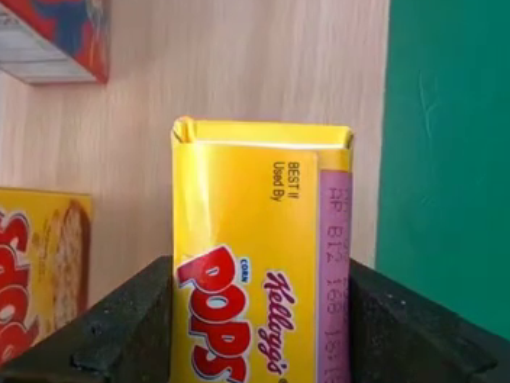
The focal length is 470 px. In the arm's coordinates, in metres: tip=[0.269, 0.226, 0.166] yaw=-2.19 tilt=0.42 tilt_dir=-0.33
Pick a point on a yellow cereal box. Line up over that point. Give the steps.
Yellow cereal box: at (261, 173)
Going straight down, the gripper lands at: (256, 276)
Error right in the picture ~ 0.002 m
Error up in the picture ~ 0.021 m
Picture right, in the arm's axes = (cos(yaw), sin(yaw)) = (cos(-2.19), sin(-2.19)) = (-0.580, -0.814)
Picture up, in the arm's axes = (-sin(yaw), cos(yaw)) = (0.814, -0.580)
Move = error right * picture right + error up * picture up = 0.002 * (-0.580, -0.814) + 0.021 * (0.814, -0.580) = (0.016, -0.014) m
Goal = tip + move = (0.269, 0.226) + (0.016, -0.014) = (0.285, 0.212) m
Length of the move = sqrt(0.016**2 + (-0.014)**2) = 0.021 m
Lined up to begin with (within 0.02 m)? 0.021 >= 0.02, so no
